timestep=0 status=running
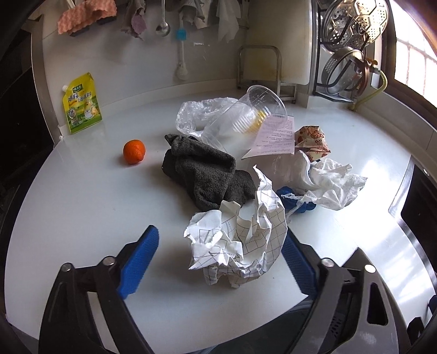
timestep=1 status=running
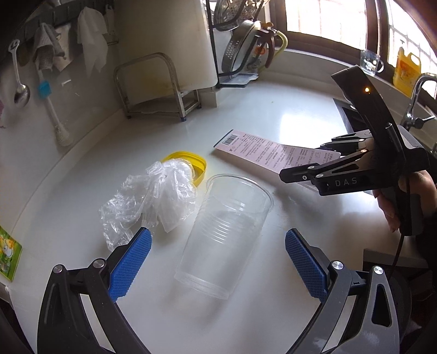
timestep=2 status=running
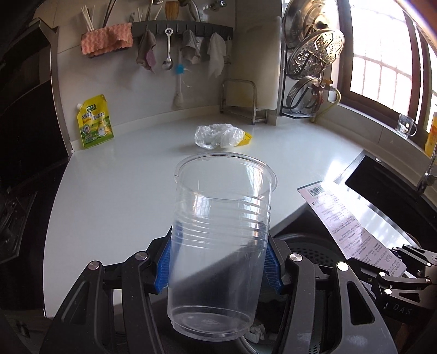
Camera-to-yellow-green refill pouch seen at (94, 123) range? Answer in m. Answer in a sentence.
In camera coordinates, the yellow-green refill pouch seen at (94, 123) has a depth of 0.444 m.

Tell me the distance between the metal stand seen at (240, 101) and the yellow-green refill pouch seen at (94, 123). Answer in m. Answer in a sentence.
The real-world distance between the metal stand seen at (240, 101) and the yellow-green refill pouch seen at (94, 123) is approximately 0.562 m.

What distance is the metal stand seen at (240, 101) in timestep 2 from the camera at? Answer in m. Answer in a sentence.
The metal stand seen at (240, 101) in timestep 2 has a depth from the camera of 0.608 m.

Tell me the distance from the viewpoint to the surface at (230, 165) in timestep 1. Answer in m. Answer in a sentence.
From where the picture was taken, the surface at (230, 165) in timestep 1 is about 0.243 m away.

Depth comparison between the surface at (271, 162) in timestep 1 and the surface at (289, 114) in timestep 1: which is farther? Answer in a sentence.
Between the surface at (271, 162) in timestep 1 and the surface at (289, 114) in timestep 1, the one lying at greater depth is the surface at (289, 114) in timestep 1.

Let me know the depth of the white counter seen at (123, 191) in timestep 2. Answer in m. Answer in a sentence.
The image puts the white counter seen at (123, 191) in timestep 2 at a depth of 0.281 m.

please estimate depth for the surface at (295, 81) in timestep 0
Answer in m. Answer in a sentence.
The surface at (295, 81) in timestep 0 sits 0.318 m from the camera.

